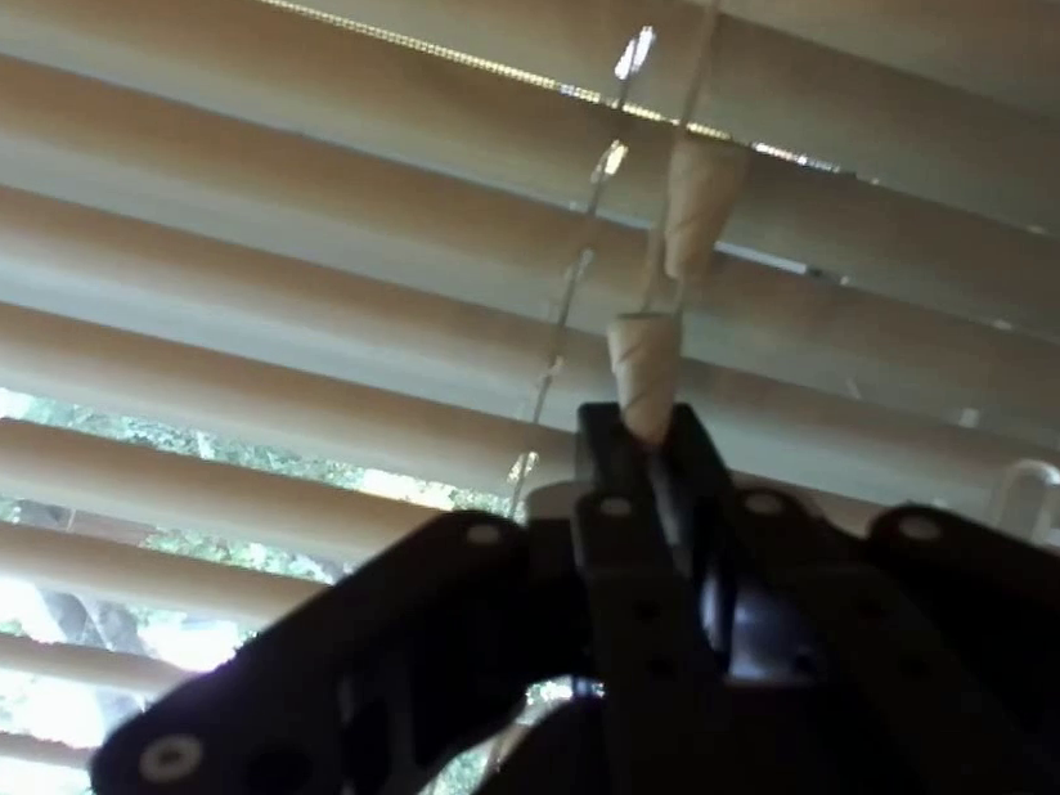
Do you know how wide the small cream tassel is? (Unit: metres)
0.011 meters
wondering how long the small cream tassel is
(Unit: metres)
0.023 meters
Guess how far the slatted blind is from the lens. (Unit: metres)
0.174 meters
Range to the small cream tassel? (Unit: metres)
0.159 meters
